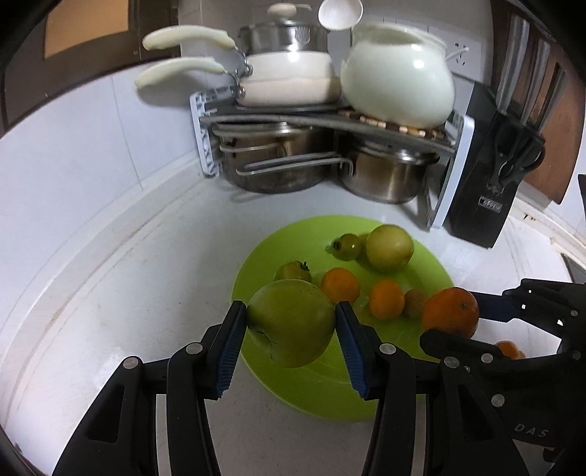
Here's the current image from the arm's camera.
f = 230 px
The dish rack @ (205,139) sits 33.8 cm from the camera.
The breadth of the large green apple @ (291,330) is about 4.4 cm.
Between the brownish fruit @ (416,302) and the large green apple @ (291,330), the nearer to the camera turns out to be the large green apple.
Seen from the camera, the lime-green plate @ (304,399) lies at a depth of 13.1 cm.
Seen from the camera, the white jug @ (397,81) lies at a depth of 16.9 cm.
